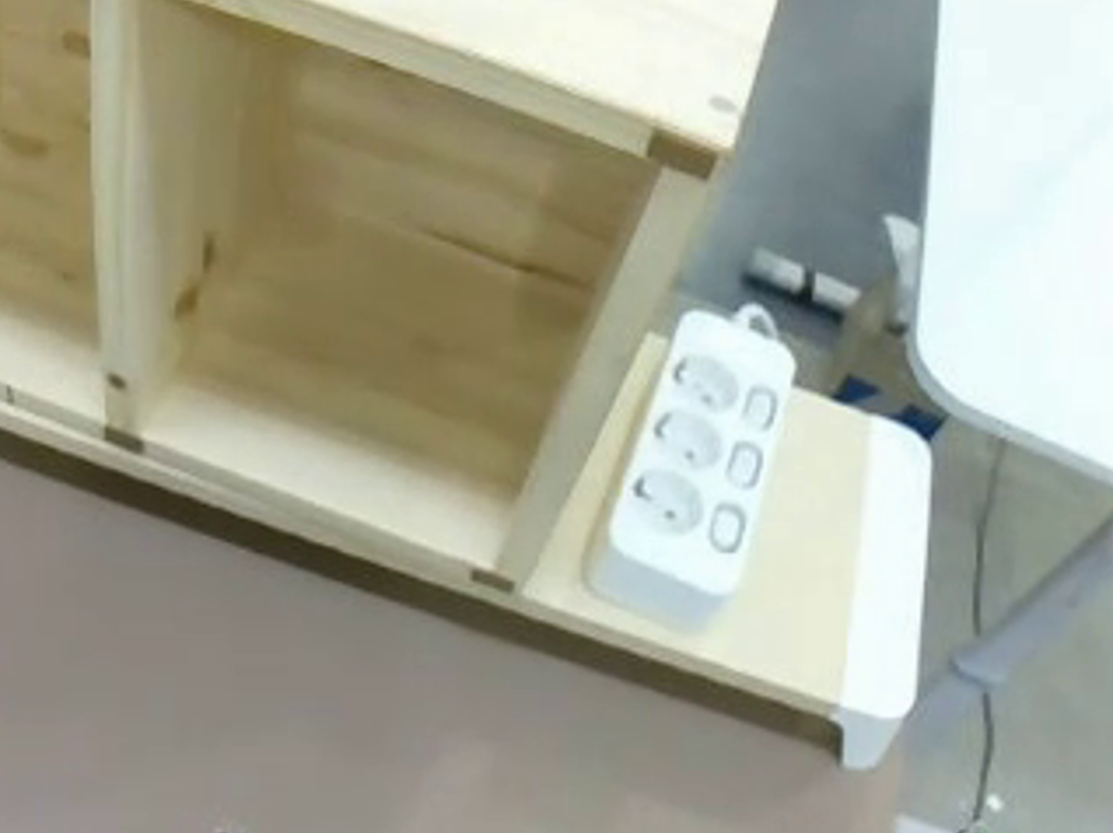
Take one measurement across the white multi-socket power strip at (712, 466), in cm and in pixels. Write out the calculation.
Physical size ≈ 6.9 cm
Opposite edges: (638, 438), (765, 486)
Size in the image = sqrt((765 - 638)^2 + (486 - 438)^2) = 136 px
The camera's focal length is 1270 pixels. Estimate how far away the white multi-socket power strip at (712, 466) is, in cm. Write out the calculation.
Distance from the camera = focal length * physical size / size in the image = 1270 * 6.9 / 136 = 64.4 cm
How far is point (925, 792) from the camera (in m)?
1.757
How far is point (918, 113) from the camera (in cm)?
287.5
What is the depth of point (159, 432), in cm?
57.8
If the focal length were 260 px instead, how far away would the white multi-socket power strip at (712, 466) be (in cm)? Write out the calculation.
Distance from the camera = focal length * physical size / size in the image = 260 * 6.9 / 136 = 13.2 cm
